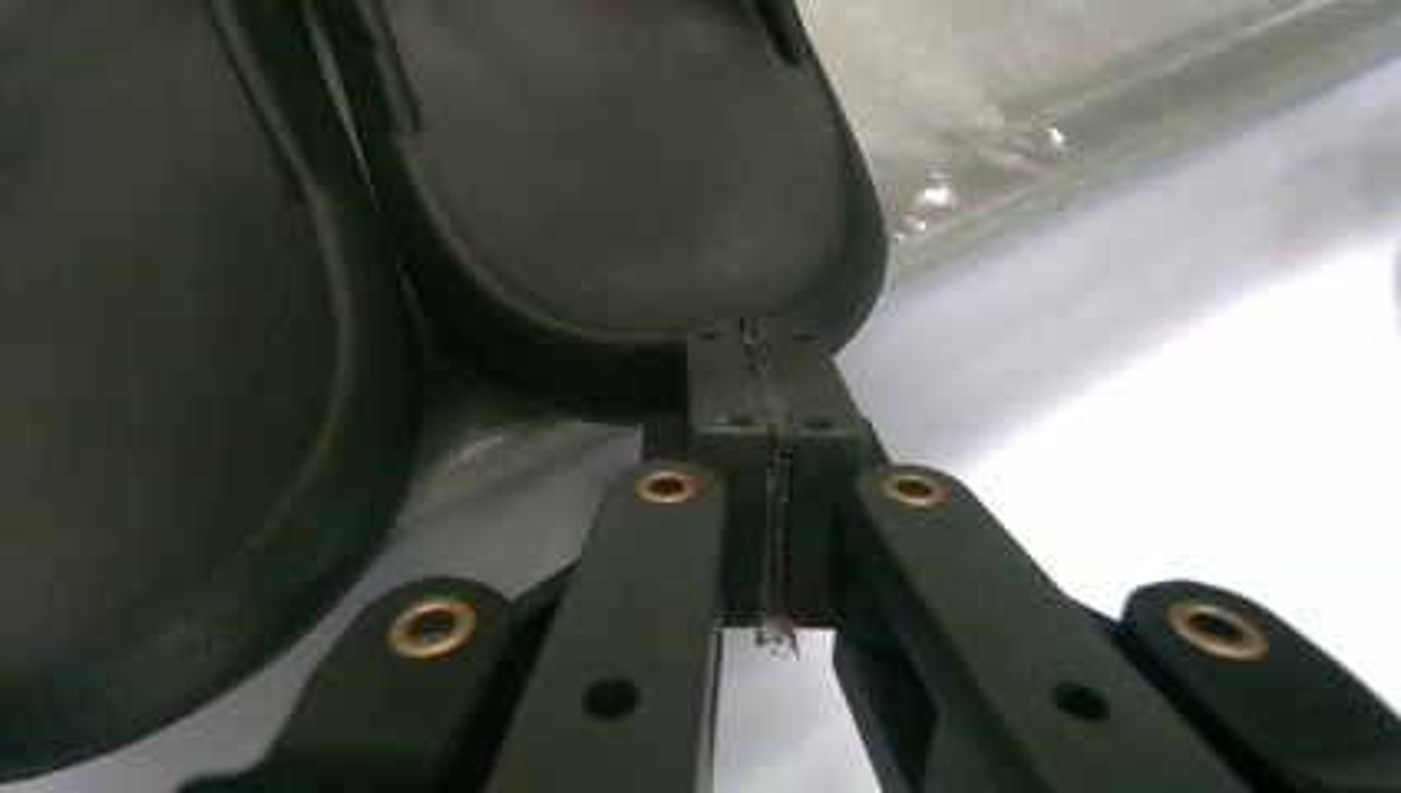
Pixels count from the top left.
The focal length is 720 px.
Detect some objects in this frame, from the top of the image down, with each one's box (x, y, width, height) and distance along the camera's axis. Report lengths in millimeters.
- black rubber slipper: [0, 0, 416, 783]; 102 mm
- black rubber slipper: [317, 0, 569, 420]; 123 mm
- clear plastic bag: [400, 0, 1001, 529]; 184 mm

